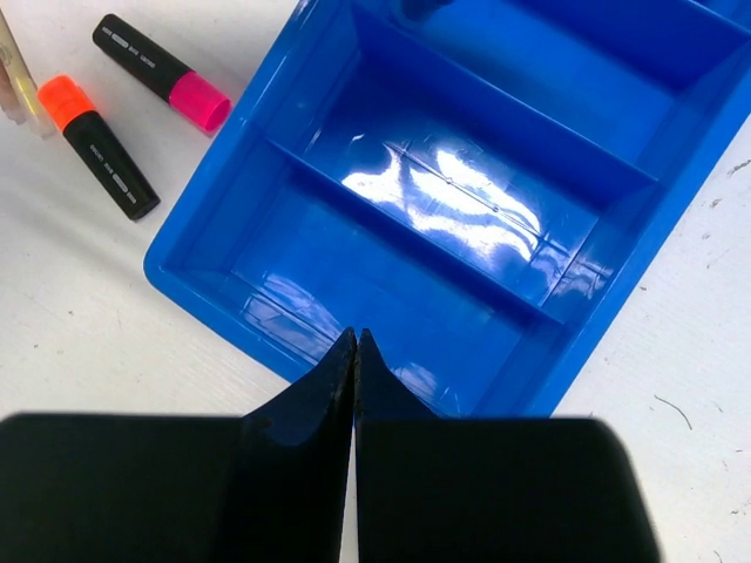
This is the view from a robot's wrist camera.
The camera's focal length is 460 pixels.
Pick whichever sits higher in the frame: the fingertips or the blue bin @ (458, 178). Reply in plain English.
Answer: In the frame, the blue bin @ (458, 178) appears higher than the fingertips.
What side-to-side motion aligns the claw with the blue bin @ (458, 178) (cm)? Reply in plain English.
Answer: It comes to 5.6 cm right.
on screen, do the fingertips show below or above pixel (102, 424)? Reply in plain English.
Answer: In the camera image, the fingertips are above pixel (102, 424).
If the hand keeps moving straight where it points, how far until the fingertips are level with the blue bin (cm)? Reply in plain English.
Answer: Approximately 15.2 cm.
